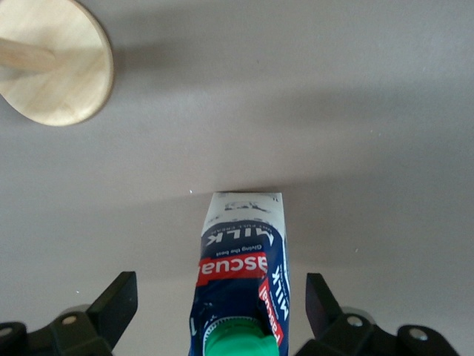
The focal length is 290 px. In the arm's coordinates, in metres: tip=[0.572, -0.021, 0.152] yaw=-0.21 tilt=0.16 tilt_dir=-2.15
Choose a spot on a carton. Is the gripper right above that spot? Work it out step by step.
Carton: pixel (241, 259)
Going straight down, the gripper lands at: (221, 289)
Gap right in the picture ≈ 0.012 m
Gap up in the picture ≈ 0.018 m
Picture right, in the arm's axes = (cos(yaw), sin(yaw)) = (cos(-0.21), sin(-0.21)) = (0.978, -0.208)
Picture up, in the arm's axes = (-sin(yaw), cos(yaw)) = (0.208, 0.978)
Move = gap right × picture right + gap up × picture up = 0.012 × (0.978, -0.208) + 0.018 × (0.208, 0.978) = (0.015, 0.015) m
Target = tip + move = (0.572, -0.021) + (0.015, 0.015) = (0.587, -0.006) m
Distance to move = √(0.015² + 0.015²) = 0.021 m
Lined up (within 0.02 m)? 0.021 ≥ 0.02, so no
